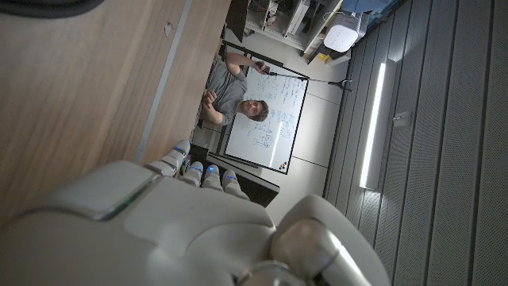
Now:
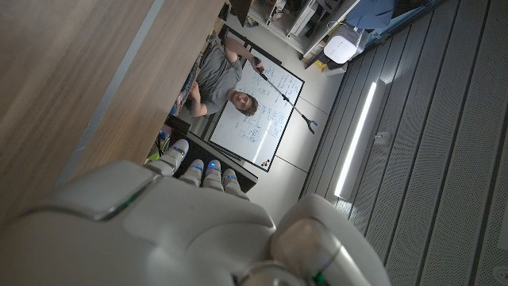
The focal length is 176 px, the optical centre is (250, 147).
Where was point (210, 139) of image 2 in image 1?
[225, 152]
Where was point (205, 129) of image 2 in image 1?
[219, 143]
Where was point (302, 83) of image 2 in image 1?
[307, 79]
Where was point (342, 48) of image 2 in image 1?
[343, 36]
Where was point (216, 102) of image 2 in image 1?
[227, 113]
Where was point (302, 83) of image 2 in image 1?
[306, 79]
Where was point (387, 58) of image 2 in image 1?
[393, 35]
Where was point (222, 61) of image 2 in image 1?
[226, 75]
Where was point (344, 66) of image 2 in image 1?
[348, 53]
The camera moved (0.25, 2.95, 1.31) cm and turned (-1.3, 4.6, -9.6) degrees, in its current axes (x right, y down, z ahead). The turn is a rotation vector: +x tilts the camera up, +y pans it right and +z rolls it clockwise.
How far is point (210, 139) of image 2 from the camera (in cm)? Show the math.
Same point in image 1: (225, 152)
Lens distortion: small
Without the rotation = (225, 152) rotated by (1.3, -4.6, 9.6) degrees = (210, 143)
Shift in y = 143 - 139 = 4 px, too small to triangulate
Depth ≈ 200.8 cm
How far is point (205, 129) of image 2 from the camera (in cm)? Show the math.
Same point in image 1: (219, 143)
Lens distortion: small
Without the rotation = (219, 143) rotated by (1.3, -4.6, 9.6) degrees = (206, 133)
Shift in y = 133 - 129 = 4 px, too small to triangulate
Depth ≈ 213.0 cm
